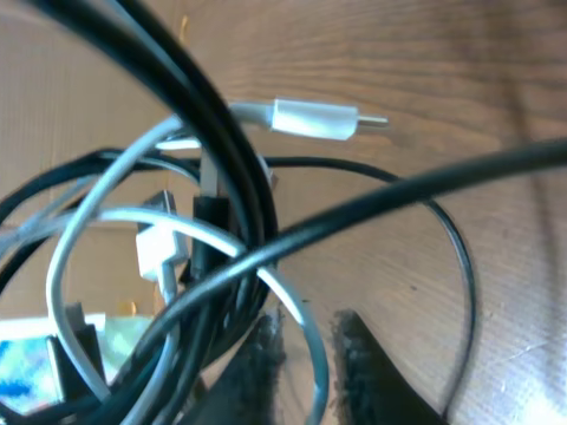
depth check: the point at 473,366 vs the point at 1,60, which is farther
Reply in plain English.
The point at 1,60 is further.
How far does the camera sit from the point at 23,350? (in centimeters) Reply in plain English.
Its depth is about 83.1 centimetres.
farther from camera: the point at 363,132 or the point at 493,281? Reply in plain English.
The point at 363,132, by depth.
hey which is further back, the point at 75,40 or the point at 287,141
Reply in plain English.
The more distant is the point at 75,40.
Estimate the real-world distance between the point at 493,281 and the point at 287,141. (in centimeters) Reply in plain English.
approx 25.0 centimetres
